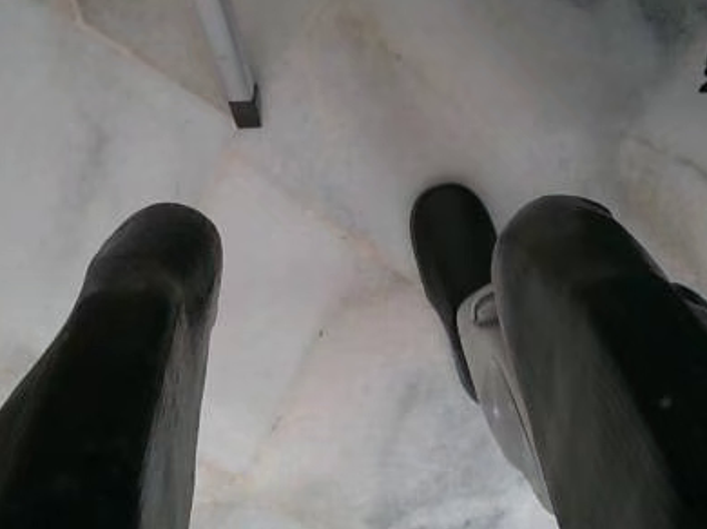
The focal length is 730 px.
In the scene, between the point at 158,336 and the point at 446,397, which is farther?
the point at 446,397

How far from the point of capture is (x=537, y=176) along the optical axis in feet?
2.035

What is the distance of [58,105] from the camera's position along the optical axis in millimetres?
618

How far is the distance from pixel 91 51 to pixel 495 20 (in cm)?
34.8

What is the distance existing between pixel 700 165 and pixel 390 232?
0.263 m

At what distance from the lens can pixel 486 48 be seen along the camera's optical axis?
0.601 metres

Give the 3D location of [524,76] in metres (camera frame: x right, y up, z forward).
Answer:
(0.143, 0.157, 0.605)

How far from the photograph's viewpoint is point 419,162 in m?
0.620

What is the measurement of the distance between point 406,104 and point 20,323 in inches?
16.00

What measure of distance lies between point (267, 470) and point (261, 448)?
0.070ft

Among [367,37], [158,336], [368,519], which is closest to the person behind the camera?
[158,336]

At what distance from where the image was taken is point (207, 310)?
0.097 metres

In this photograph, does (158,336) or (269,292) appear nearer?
(158,336)

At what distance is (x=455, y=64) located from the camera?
1.982ft

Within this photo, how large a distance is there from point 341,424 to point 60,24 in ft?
1.422

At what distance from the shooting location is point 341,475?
0.671 metres

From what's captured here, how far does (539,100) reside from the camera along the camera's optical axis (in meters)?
0.609

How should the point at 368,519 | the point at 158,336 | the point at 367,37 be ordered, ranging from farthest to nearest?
the point at 368,519, the point at 367,37, the point at 158,336

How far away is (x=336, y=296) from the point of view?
642 millimetres

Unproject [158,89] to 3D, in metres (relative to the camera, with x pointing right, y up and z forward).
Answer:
(-0.169, 0.152, 0.612)

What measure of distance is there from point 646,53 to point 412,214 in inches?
9.16

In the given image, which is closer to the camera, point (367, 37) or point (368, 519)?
point (367, 37)

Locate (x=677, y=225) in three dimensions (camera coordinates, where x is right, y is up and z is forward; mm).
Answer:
(272, 34, 626)
